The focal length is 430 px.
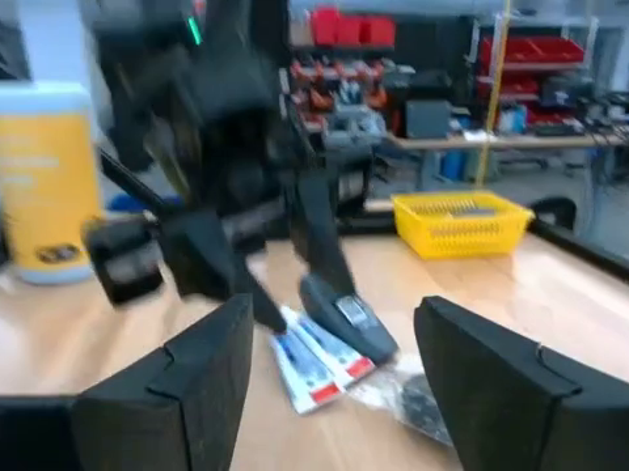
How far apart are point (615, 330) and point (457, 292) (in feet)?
0.461

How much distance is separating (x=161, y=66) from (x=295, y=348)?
22.4cm

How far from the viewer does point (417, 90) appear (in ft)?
6.827

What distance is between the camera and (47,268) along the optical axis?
1.428 ft

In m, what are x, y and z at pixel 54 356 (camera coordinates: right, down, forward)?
(-0.218, 0.102, 0.342)

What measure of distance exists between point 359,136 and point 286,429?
1880 mm

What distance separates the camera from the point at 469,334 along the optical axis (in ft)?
0.269

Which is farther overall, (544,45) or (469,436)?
(544,45)

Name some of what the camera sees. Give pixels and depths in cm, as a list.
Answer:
- tubes [309,360]: 33.0 cm

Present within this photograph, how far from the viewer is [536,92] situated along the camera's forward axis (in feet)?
11.965

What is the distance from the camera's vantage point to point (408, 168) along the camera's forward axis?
104.48 inches

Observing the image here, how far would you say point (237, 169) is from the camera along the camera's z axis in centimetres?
24.8

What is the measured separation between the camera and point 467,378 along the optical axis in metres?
0.083

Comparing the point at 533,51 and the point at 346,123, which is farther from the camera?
the point at 533,51

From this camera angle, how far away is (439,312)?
95 millimetres

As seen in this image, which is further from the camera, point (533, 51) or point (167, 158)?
point (533, 51)

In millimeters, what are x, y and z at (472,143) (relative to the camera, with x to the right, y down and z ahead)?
(761, -447, 2105)

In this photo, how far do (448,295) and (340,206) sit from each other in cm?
23.2
